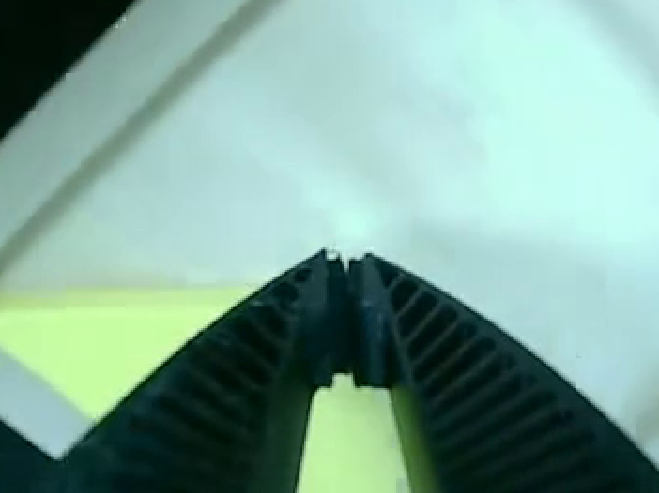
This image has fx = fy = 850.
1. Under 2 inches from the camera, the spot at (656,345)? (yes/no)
no
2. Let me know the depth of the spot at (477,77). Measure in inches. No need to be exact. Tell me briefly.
The spot at (477,77) appears at a camera distance of 5 inches.
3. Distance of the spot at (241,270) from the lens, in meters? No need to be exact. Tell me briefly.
Looking through the camera, the spot at (241,270) is about 0.14 meters away.
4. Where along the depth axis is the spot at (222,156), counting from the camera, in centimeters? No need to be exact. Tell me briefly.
From the viewpoint of this photo, the spot at (222,156) is 14 centimeters away.
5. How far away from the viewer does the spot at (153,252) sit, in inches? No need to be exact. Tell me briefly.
From where the picture was taken, the spot at (153,252) is about 6 inches away.
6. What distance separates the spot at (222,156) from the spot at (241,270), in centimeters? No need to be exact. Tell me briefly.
The distance of the spot at (222,156) from the spot at (241,270) is about 2 centimeters.
